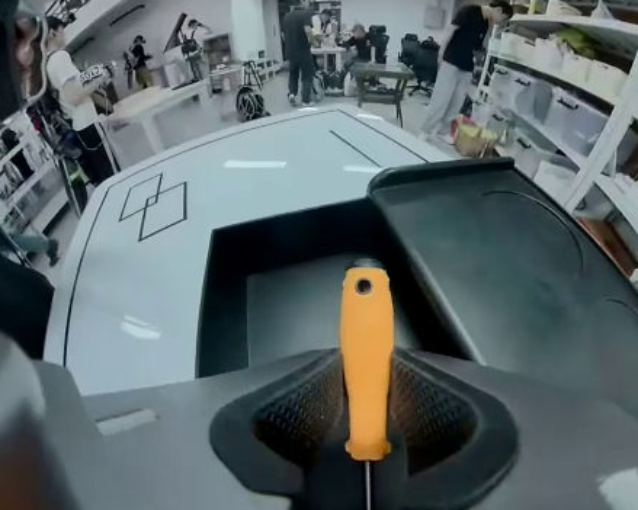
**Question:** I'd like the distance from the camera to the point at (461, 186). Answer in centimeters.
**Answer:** The z-distance from the camera to the point at (461, 186) is 13.0 cm.

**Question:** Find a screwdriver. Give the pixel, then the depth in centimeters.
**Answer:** (365, 347), 9.6 cm

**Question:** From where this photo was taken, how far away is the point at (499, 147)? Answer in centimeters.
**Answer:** The estimated depth of the point at (499, 147) from the camera is 151.9 cm.

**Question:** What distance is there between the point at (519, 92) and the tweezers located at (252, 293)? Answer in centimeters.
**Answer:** I don't see the tweezers anywhere in the frame.

